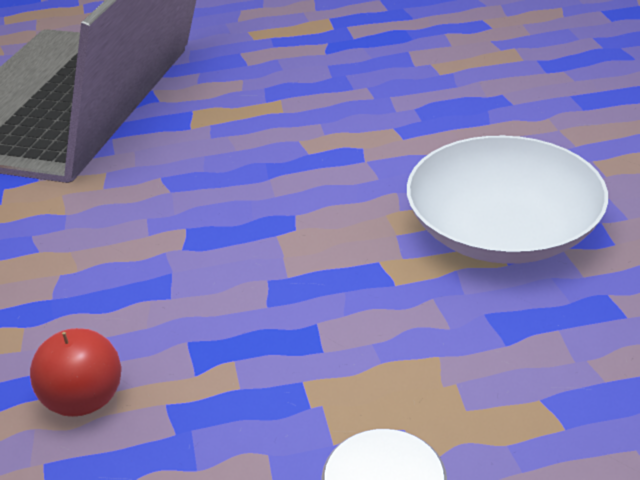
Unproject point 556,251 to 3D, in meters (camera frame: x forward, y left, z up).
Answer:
(0.770, -0.196, -0.010)

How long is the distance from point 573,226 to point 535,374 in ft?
0.57

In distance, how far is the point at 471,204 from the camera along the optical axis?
2.887ft

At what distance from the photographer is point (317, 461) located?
66.1 cm

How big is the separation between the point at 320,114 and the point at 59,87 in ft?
1.03

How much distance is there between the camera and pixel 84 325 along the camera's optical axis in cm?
78.6

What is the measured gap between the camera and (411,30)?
3.874 ft

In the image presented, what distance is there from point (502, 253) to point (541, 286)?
0.181 feet

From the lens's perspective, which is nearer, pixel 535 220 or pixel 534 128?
pixel 535 220

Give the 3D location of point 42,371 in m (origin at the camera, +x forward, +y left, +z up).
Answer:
(0.674, 0.201, -0.095)

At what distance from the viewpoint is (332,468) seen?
515mm

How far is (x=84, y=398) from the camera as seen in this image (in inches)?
26.57

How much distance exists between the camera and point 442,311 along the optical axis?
0.78 m

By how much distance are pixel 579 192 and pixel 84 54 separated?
18.45 inches

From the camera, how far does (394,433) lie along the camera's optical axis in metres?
0.53

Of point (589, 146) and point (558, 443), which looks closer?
point (558, 443)

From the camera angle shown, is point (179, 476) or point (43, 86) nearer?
point (179, 476)
